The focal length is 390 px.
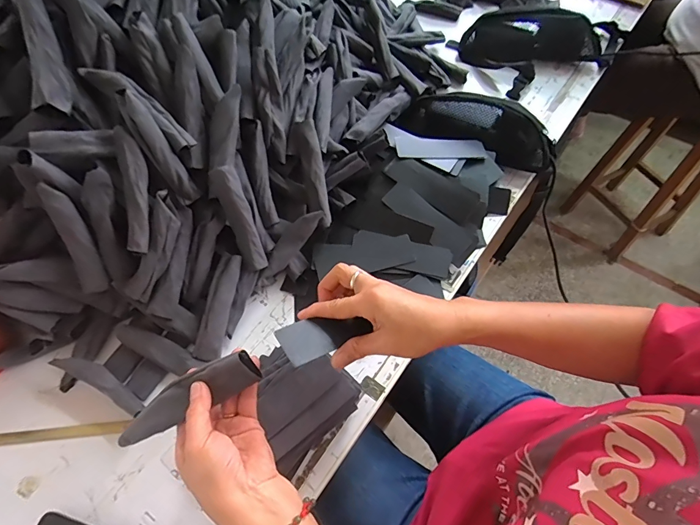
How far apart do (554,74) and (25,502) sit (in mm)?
1151

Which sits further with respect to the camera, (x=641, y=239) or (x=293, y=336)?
(x=641, y=239)

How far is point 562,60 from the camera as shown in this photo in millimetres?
839

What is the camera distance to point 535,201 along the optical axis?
728mm

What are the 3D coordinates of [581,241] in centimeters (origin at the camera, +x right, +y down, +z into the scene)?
(91.7, -8.1, 149.5)

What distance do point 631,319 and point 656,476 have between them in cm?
18.2

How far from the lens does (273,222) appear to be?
0.580m

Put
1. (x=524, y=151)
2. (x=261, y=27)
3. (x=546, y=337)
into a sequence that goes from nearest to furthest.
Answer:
(x=546, y=337), (x=261, y=27), (x=524, y=151)

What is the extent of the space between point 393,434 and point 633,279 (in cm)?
106.2

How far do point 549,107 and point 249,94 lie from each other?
0.601 metres

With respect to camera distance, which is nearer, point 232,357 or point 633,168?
point 232,357

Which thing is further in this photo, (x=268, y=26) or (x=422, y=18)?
(x=422, y=18)

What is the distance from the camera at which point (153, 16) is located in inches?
20.49

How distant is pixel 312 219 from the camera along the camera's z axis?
578mm

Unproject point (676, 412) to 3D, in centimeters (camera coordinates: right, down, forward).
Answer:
(21.5, 9.9, 24.4)

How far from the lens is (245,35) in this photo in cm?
57.7

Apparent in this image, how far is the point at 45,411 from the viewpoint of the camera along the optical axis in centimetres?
55.3

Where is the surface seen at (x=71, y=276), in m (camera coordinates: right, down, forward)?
(-0.372, 0.019, 0.548)

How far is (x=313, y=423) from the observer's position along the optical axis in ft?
1.555

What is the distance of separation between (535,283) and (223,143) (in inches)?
50.20

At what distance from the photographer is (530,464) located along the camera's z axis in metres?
0.321

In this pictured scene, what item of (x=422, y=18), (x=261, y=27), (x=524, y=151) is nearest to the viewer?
(x=261, y=27)

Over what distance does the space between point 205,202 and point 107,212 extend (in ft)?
0.380
